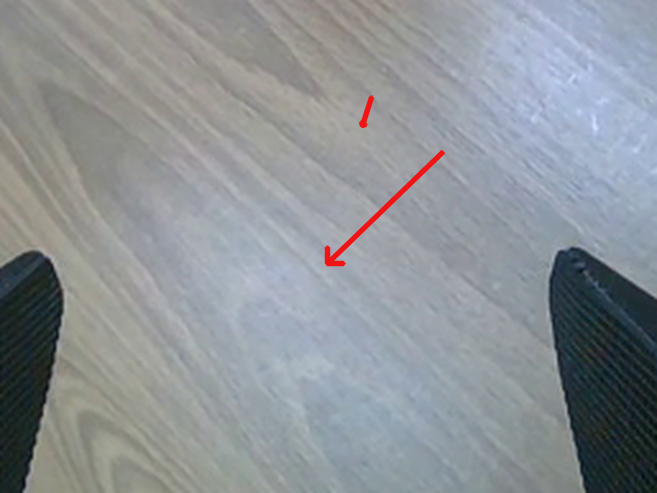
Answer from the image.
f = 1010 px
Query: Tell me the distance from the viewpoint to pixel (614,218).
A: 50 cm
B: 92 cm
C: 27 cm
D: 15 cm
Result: C: 27 cm
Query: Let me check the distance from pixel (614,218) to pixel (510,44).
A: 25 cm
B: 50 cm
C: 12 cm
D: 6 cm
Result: D: 6 cm
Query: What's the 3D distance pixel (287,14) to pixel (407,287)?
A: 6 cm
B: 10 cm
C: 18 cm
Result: B: 10 cm
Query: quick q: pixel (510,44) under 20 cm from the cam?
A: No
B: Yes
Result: A: No
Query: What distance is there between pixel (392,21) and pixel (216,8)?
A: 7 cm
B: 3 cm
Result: A: 7 cm
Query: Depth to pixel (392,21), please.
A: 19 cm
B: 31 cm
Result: B: 31 cm
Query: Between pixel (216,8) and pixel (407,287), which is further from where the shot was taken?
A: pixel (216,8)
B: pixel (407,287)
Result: A: pixel (216,8)
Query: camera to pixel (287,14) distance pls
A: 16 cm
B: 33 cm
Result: B: 33 cm
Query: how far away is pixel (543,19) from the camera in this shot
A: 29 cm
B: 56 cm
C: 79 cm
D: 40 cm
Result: A: 29 cm
